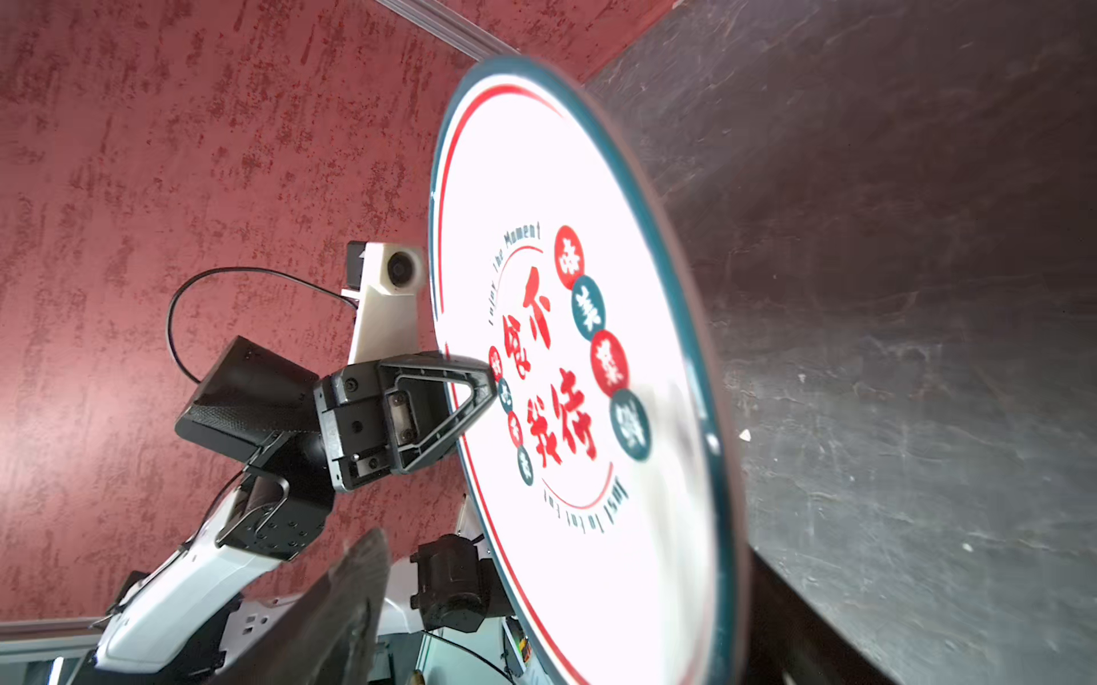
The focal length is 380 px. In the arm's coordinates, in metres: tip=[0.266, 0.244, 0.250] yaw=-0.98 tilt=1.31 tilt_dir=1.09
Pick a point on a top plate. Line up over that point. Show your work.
Top plate: pixel (600, 462)
Going straight down, the gripper lands at: (637, 559)
Error right in the picture ≈ -0.008 m
Error up in the picture ≈ 0.026 m
Picture right, in the arm's axes = (cos(yaw), sin(yaw)) = (cos(-0.98), sin(-0.98)) = (0.557, -0.830)
Picture up, in the arm's axes = (-sin(yaw), cos(yaw)) = (0.830, 0.557)
Move = error right * picture right + error up * picture up = -0.008 * (0.557, -0.830) + 0.026 * (0.830, 0.557) = (0.017, 0.021) m
Target = tip + move = (0.266, 0.244) + (0.017, 0.021) = (0.283, 0.265) m
Length of the move = sqrt(0.017^2 + 0.021^2) = 0.027 m
Lined up to begin with (within 0.02 m)? 0.027 >= 0.02, so no
